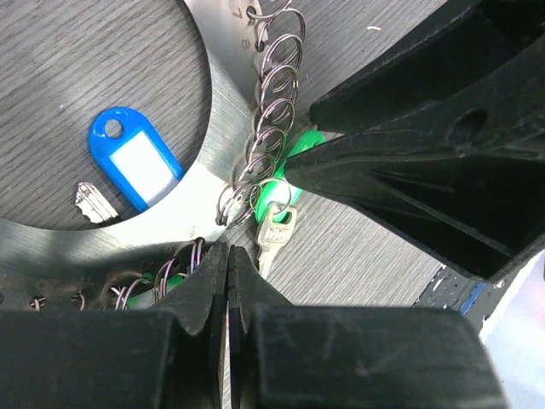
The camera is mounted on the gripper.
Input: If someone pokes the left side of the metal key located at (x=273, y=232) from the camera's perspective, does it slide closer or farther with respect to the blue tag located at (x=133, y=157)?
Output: Farther
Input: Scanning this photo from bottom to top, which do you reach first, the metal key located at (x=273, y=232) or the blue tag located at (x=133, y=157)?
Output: The metal key
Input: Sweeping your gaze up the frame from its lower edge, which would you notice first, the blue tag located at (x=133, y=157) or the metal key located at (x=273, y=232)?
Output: The metal key
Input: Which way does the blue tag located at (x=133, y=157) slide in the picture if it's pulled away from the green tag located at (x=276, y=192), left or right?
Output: Left
